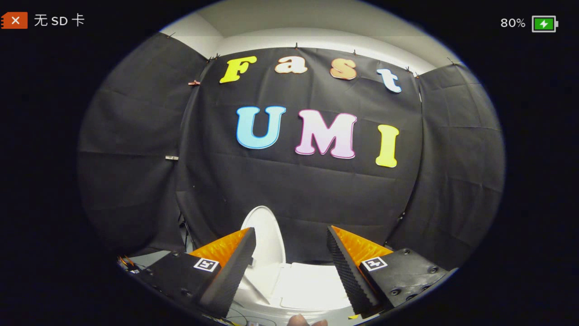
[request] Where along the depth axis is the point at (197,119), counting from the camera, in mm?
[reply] Maybe 927 mm.
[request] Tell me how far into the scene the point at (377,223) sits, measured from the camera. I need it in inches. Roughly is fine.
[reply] Around 34 in.
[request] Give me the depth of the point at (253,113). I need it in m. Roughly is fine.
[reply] The depth is 0.90 m.
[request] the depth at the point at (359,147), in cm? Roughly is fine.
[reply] Roughly 85 cm.
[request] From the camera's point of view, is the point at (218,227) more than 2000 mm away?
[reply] No.
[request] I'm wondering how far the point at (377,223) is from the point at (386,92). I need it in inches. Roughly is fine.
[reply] Around 45 in.
